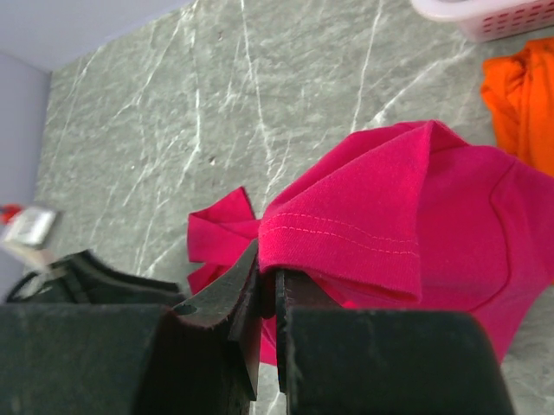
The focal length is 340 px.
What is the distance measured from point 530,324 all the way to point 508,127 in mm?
168

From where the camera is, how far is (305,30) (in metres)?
0.435

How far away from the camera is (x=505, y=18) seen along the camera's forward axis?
270mm

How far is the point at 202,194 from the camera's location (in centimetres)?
47.8

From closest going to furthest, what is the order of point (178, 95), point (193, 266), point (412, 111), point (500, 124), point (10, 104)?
point (500, 124) < point (412, 111) < point (193, 266) < point (178, 95) < point (10, 104)

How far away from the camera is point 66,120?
2.304 ft

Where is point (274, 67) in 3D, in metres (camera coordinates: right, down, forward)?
(-0.012, -0.183, 0.450)

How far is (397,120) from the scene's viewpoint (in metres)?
0.358

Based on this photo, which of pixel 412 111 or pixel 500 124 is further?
pixel 412 111

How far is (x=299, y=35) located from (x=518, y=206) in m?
0.331

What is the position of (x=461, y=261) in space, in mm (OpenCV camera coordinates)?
(127, 40, 242)

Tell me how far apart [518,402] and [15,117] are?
0.988 m

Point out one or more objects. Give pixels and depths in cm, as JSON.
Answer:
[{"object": "crimson t-shirt", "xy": [371, 207], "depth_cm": 14.3}, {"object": "orange t-shirt", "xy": [525, 95], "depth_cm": 28.2}]

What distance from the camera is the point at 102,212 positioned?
0.590 metres

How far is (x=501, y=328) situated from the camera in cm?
25.3

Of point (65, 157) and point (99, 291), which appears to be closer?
point (99, 291)

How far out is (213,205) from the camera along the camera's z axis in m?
0.459

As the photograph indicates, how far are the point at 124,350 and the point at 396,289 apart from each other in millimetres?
111
